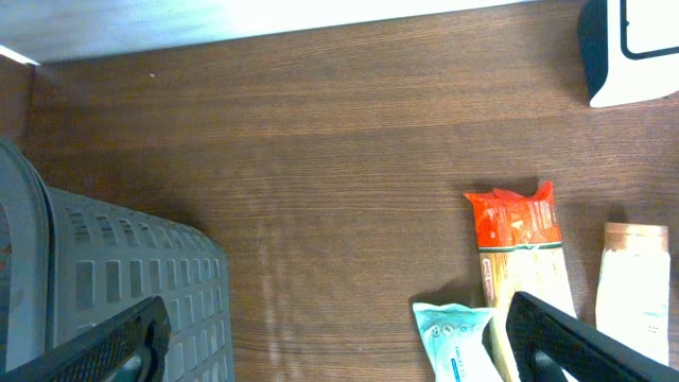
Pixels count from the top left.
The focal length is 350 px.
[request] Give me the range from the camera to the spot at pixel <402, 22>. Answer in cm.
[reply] 44.9 cm.
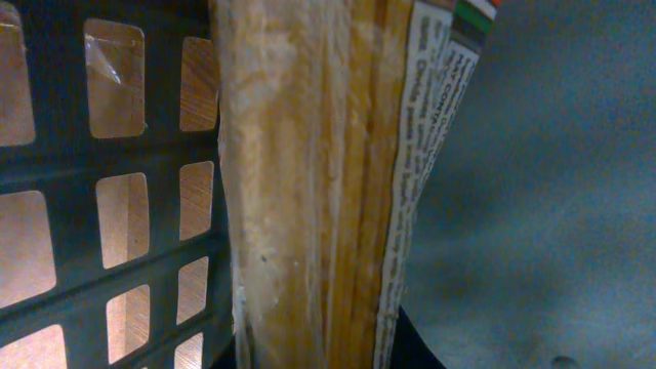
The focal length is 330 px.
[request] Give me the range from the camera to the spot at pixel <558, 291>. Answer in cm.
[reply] 9.3 cm.
